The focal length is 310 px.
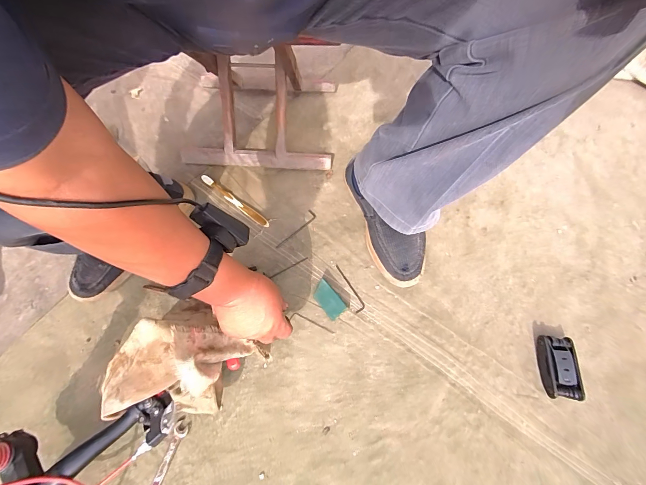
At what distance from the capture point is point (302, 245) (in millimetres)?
589

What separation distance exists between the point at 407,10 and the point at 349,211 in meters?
0.367

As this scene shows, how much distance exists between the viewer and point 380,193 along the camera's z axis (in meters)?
0.498

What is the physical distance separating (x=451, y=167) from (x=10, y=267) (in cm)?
79.4

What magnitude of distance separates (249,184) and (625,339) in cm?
69.5

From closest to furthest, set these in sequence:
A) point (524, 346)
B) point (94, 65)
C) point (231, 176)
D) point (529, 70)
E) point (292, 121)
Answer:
point (529, 70), point (94, 65), point (524, 346), point (231, 176), point (292, 121)

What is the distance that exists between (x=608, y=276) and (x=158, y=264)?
672mm

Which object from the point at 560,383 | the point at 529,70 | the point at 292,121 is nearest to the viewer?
the point at 529,70

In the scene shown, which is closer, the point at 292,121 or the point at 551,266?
the point at 551,266

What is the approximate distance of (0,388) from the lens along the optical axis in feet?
1.643

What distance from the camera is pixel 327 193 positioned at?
64.4cm

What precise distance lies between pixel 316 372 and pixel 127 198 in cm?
36.5

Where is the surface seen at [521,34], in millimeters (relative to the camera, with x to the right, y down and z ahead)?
(150, -157, 234)

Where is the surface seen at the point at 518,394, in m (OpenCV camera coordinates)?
(0.287, 0.224, 0.456)

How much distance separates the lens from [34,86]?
178mm

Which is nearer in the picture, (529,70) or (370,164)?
(529,70)

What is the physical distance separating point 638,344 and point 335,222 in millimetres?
511

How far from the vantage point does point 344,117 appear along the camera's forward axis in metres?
0.725

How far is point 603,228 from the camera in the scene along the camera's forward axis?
55.8 cm

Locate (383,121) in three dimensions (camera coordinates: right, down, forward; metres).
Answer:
(0.140, -0.278, 0.714)

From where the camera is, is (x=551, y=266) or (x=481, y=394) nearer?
(x=481, y=394)

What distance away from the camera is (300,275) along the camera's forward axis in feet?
1.851

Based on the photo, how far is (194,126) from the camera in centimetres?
73.4
